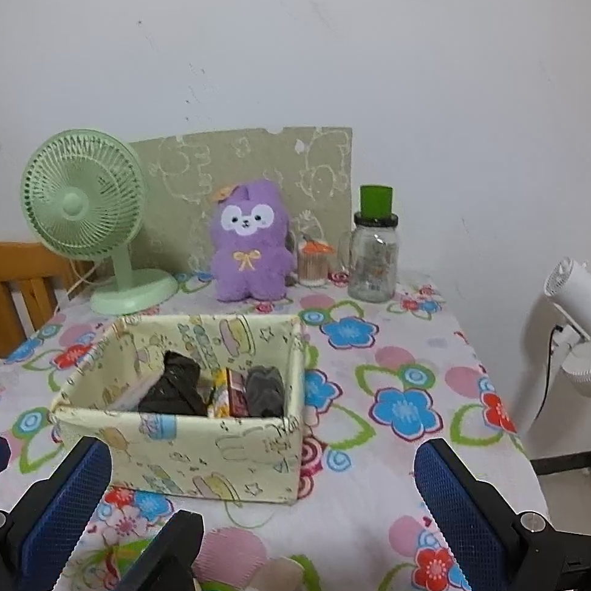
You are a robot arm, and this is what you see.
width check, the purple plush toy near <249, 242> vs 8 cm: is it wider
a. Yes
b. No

a.

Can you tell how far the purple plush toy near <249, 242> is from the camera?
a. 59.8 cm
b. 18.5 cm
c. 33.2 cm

a.

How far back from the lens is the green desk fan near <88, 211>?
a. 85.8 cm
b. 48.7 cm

b.

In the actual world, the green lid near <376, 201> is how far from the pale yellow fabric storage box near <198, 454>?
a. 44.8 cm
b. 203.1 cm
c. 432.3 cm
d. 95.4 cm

a.

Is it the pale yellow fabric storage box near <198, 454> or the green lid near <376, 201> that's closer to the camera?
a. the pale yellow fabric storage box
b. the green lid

a.

